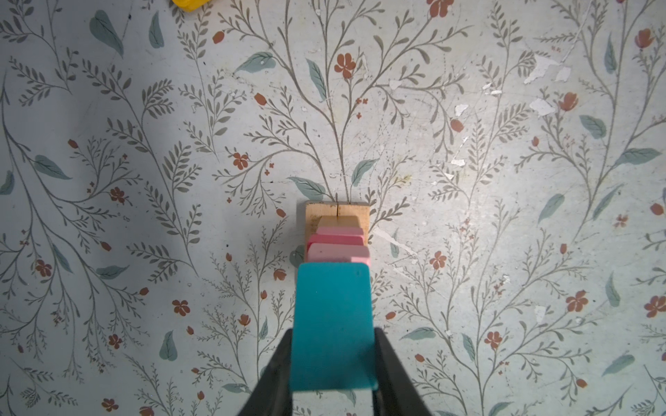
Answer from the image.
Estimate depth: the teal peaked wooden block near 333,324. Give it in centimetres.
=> Roughly 8.5 centimeters.
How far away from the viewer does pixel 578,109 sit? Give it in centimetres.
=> Roughly 17.2 centimeters.
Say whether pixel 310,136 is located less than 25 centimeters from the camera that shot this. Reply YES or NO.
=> YES.
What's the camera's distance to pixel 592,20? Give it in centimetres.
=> Roughly 16.1 centimeters.
